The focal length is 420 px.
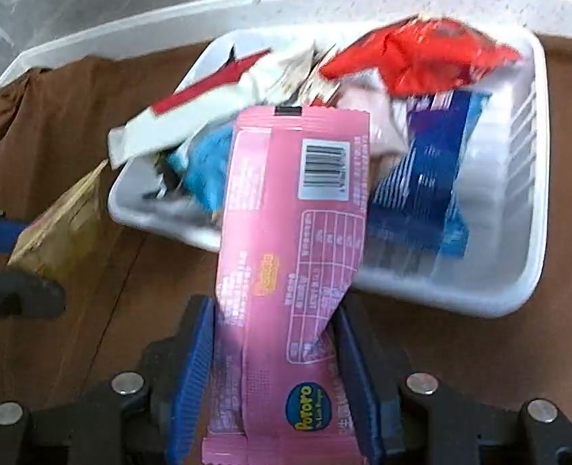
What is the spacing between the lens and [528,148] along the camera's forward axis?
0.19m

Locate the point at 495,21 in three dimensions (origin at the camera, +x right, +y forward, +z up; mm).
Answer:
(149, 233, 144)

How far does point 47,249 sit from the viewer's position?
0.14 metres

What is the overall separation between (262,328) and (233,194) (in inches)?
1.58

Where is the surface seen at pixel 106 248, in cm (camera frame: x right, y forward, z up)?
(-14.2, 30.5, -1.5)

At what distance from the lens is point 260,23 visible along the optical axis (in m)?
0.32

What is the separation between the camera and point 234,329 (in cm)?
10.9

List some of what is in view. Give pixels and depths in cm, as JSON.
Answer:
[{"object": "pink snack bar", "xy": [295, 247], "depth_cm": 11.4}, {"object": "blue packet", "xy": [426, 180], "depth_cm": 19.9}, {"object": "white tray", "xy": [533, 274], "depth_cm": 15.9}, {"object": "red packet", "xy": [412, 52], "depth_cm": 20.7}]

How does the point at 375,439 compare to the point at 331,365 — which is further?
the point at 331,365

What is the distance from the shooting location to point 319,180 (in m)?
0.12

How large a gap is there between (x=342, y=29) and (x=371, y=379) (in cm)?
28.5

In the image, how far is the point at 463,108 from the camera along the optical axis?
0.22 meters

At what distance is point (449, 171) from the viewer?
0.20 meters

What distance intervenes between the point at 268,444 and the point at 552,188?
19.9cm

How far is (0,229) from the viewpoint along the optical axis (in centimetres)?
17.8

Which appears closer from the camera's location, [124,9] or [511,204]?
[511,204]

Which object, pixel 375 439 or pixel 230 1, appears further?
pixel 230 1

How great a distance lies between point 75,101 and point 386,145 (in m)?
0.38
